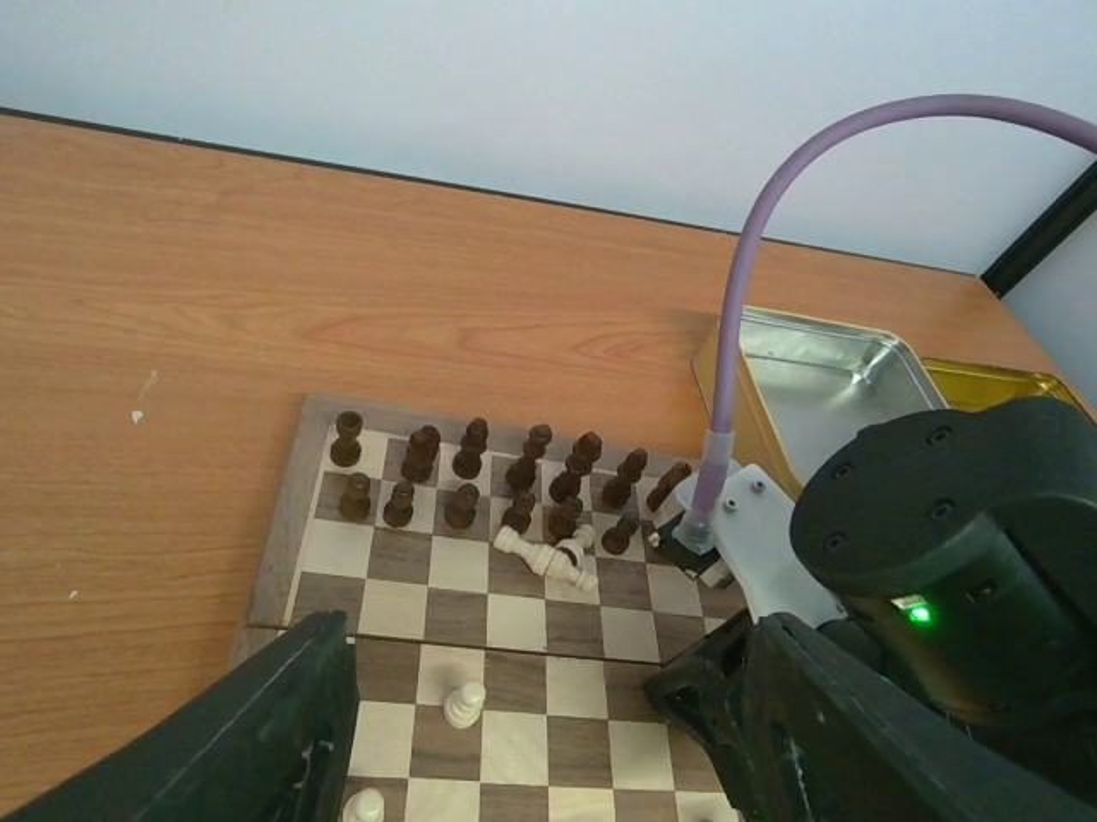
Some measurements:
[INFO] the dark square near [576, 740] grasp width (m): 0.029
[INFO] the pawn near [398, 512] camera range (m): 0.346
[INFO] the dark square near [576, 740] camera range (m): 0.309
